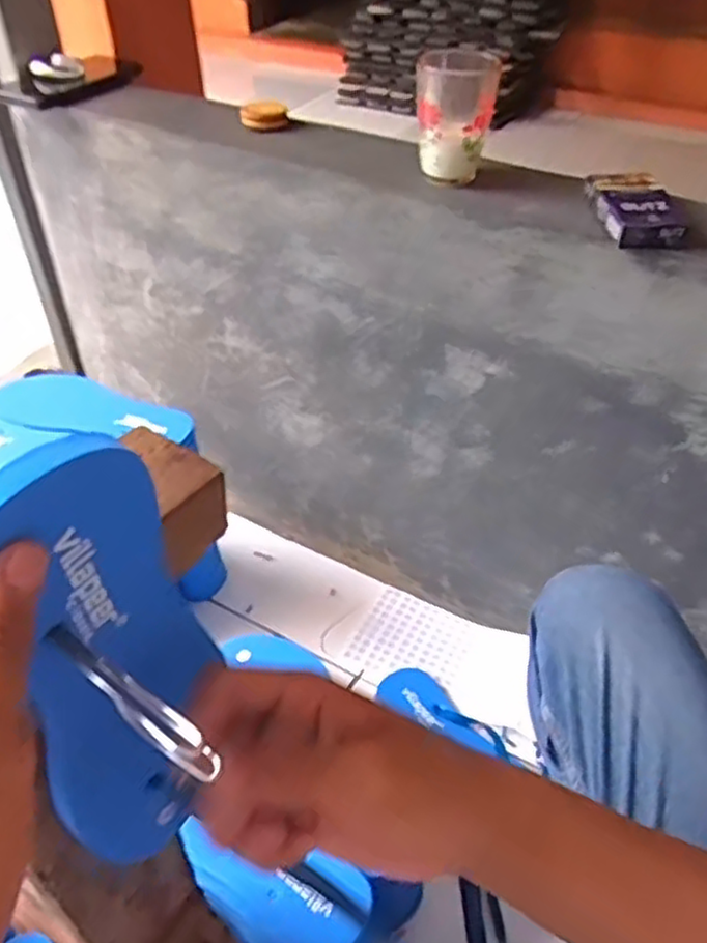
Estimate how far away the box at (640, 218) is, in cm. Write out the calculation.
Edges: (598, 218), (684, 218)
Real size ≈ 6.7 cm
Apparent size = 684 - 598 = 86 px
Focal length ≈ 740 px
Depth = focal length * real size / apparent size = 740 * 6.7 / 86 = 57.7 cm
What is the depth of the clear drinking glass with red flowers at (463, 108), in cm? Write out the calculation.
Edges: (463, 47), (441, 182)
Real size ≈ 11.9 cm
Apparent size = sqrt((463 - 441)^2 + (182 - 47)^2) = 137 px
Depth = focal length * real size / apparent size = 740 * 11.9 / 137 = 64.3 cm
